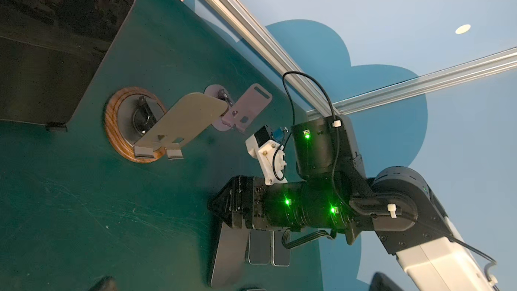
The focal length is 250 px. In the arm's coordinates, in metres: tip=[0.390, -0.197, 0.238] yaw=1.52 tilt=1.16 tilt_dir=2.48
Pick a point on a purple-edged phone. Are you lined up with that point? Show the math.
Purple-edged phone: at (48, 13)
Spot straight below the gripper: (37, 268)
Offset right in the image ~ -0.062 m, ignoring height (the point only appears right of the landing spot because of the viewpoint)
Offset up in the image ~ 0.145 m
Image right, in the arm's axes = (cos(yaw), sin(yaw)) = (cos(1.52), sin(1.52)) = (0.051, 0.999)
Image up, in the arm's axes = (-sin(yaw), cos(yaw)) = (-0.999, 0.051)
Move = offset right * image right + offset up * image up = -0.062 * (0.051, 0.999) + 0.145 * (-0.999, 0.051) = (-0.148, -0.055) m
Goal = tip + move = (0.390, -0.197) + (-0.148, -0.055) = (0.242, -0.252) m
Length of the move = sqrt((-0.148)**2 + (-0.055)**2) = 0.158 m
Lined up (within 0.02 m)? 0.158 >= 0.02, so no
